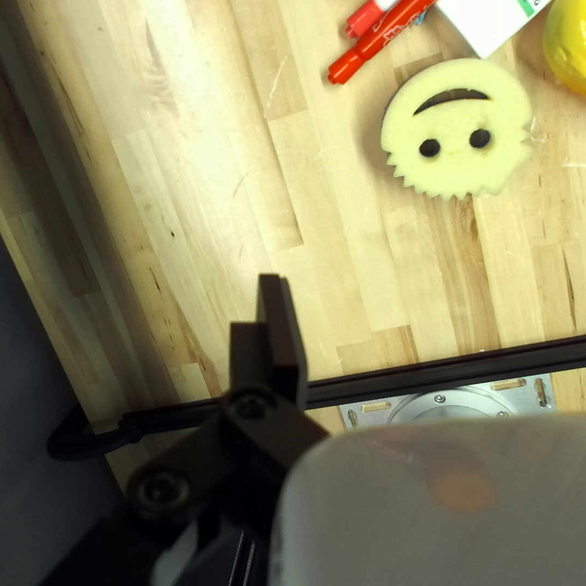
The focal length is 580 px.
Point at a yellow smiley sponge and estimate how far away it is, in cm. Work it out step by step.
Location: (458, 114)
Edge pixels: (456, 59), (456, 196)
Apparent span = 196 − 59 = 137 px
Physical span ≈ 9.6 cm
Depth = focal length × physical span ÷ apparent span = 580 × 9.6 ÷ 137 = 40.6 cm
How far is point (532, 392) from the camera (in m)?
0.515
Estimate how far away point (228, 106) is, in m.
0.488
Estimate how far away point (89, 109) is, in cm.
51.8
